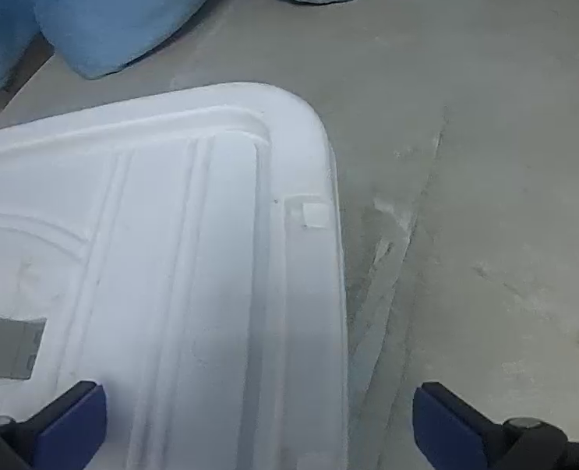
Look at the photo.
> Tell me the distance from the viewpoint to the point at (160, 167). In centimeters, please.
19.7 centimeters.
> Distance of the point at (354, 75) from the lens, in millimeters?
518 millimeters.
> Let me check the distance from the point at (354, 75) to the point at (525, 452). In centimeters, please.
47.5 centimeters.
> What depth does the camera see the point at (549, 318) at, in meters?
0.332 meters.
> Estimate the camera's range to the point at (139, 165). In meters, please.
0.201 meters.
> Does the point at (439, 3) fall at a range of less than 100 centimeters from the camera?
Yep.
